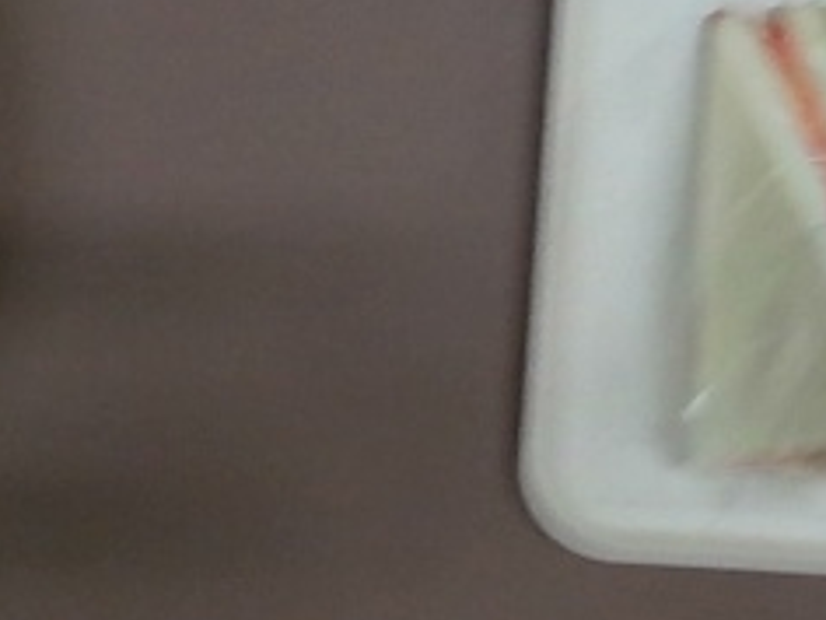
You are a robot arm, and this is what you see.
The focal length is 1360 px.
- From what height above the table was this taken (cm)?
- The camera is 44.4 centimetres above the table.
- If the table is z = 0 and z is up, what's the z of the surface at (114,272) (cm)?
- Measured up from the table, the surface at (114,272) is at 0.0 centimetres.
